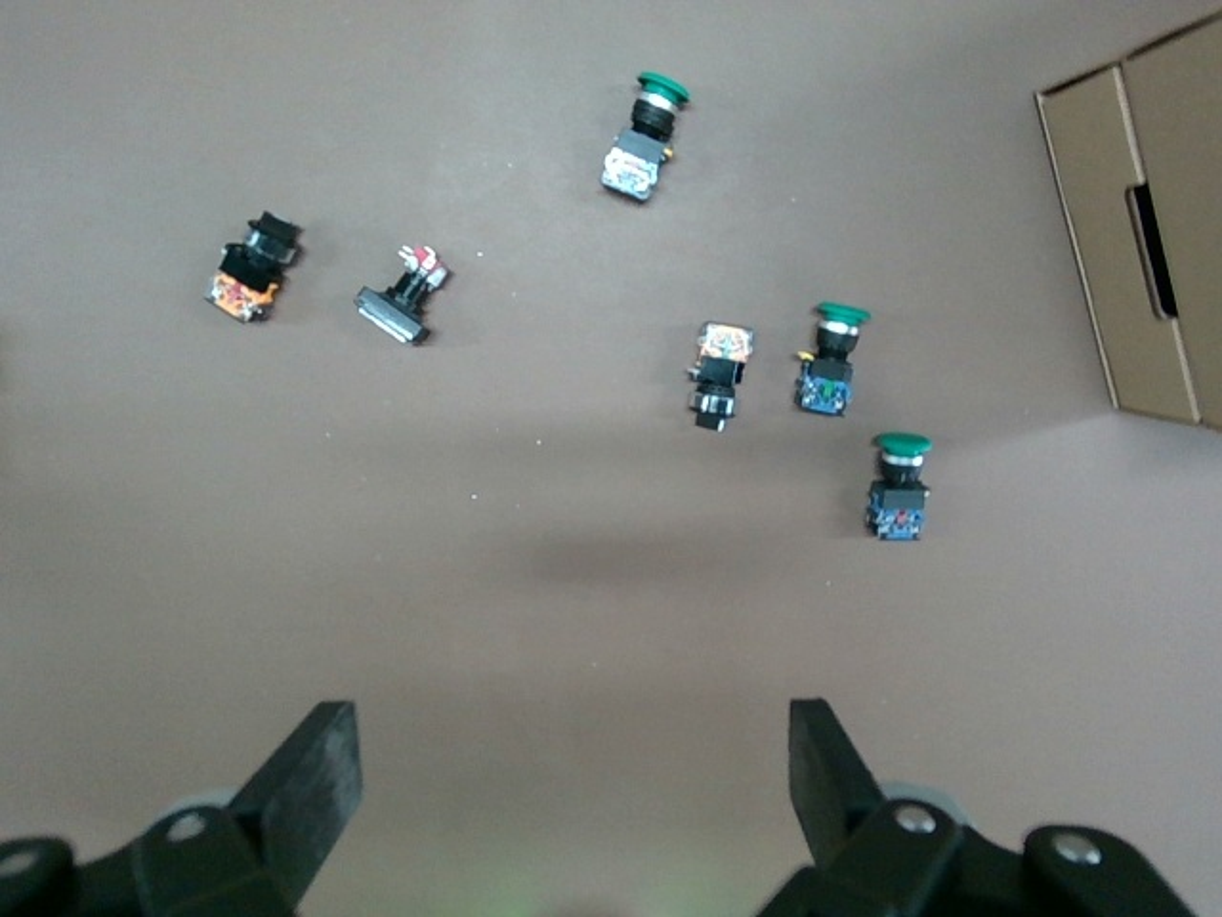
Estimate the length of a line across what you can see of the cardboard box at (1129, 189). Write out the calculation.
Physical span ≈ 24.2 cm
Endpoints: (1129, 54), (1129, 409)
Apparent span = 409 − 54 = 355 px
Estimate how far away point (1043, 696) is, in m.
0.616
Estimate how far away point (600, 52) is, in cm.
51.2
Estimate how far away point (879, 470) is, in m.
0.574
